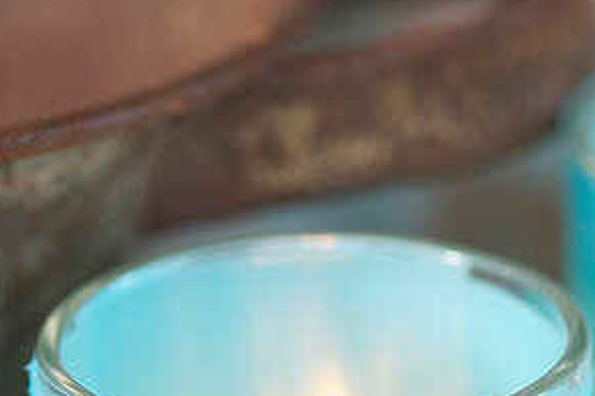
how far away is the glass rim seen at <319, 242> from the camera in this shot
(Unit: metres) 0.475
